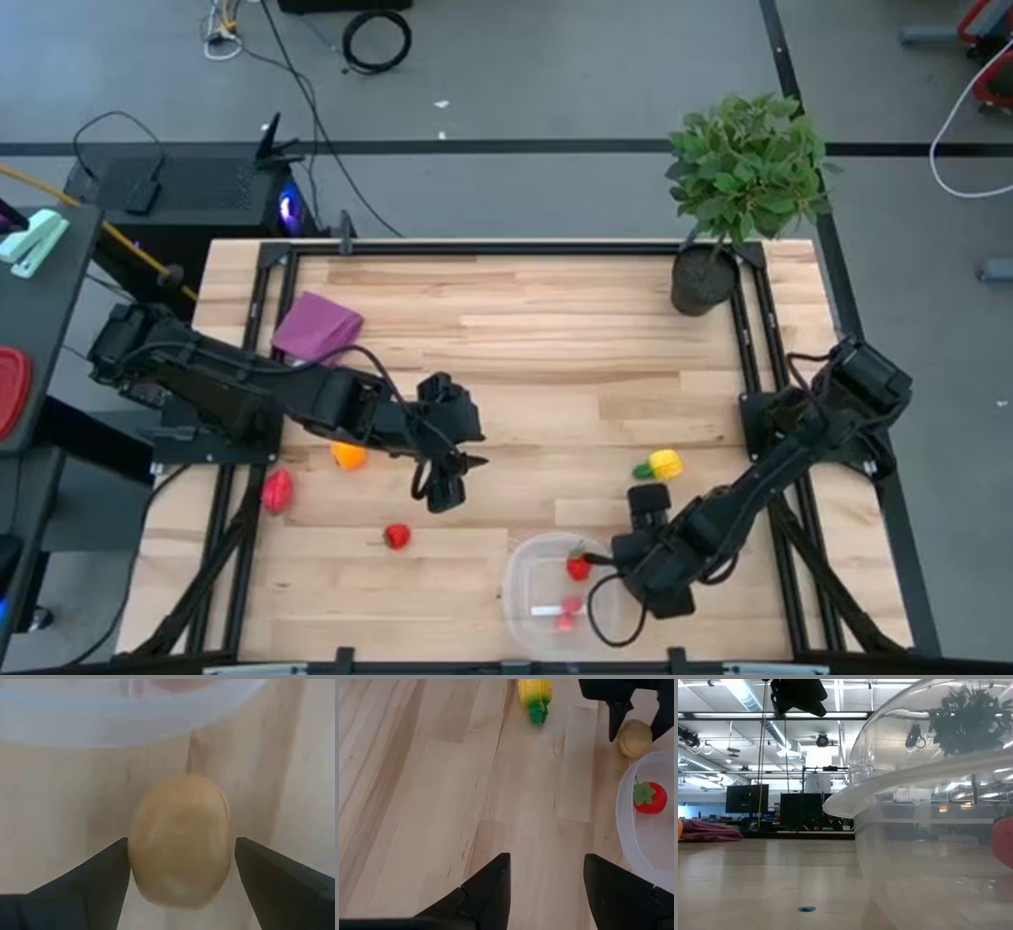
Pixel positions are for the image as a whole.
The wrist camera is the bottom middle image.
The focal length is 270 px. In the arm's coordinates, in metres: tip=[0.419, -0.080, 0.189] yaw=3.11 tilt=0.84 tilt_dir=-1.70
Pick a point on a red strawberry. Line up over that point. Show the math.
Red strawberry: at (650, 798)
Where the gripper would land: (515, 924)
Gap right in the picture ≈ 0.156 m
Gap up in the picture ≈ 0.137 m
Picture right, in the arm's axes = (cos(yaw), sin(yaw)) = (cos(3.11), sin(3.11)) = (-1.000, 0.032)
Picture up, in the arm's axes = (-sin(yaw), cos(yaw)) = (-0.032, -1.000)
Move = gap right × picture right + gap up × picture up = 0.156 × (-1.000, 0.032) + 0.137 × (-0.032, -1.000) = (-0.160, -0.132) m
Target = tip + move = (0.419, -0.080) + (-0.160, -0.132) = (0.259, -0.212) m
Distance to move = √((-0.160)² + (-0.132)²) = 0.207 m
Lined up before moving (within 0.02 m)? 0.207 ≥ 0.02, so no
